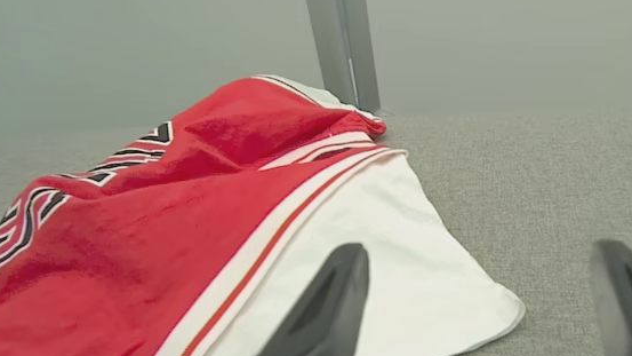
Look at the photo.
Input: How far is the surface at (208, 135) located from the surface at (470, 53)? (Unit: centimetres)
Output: 40.4
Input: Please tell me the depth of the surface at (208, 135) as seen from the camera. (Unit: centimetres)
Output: 36.0
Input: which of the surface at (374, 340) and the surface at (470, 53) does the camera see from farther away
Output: surface at (470, 53)
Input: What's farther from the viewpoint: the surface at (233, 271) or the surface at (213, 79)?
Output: surface at (213, 79)
